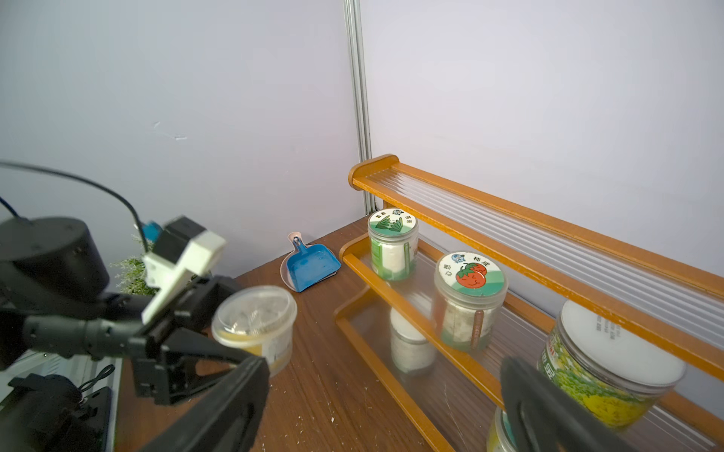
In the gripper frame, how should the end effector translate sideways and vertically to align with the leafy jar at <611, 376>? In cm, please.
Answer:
right by 18.9; down by 10.2
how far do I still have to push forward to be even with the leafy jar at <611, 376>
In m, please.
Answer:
0.070
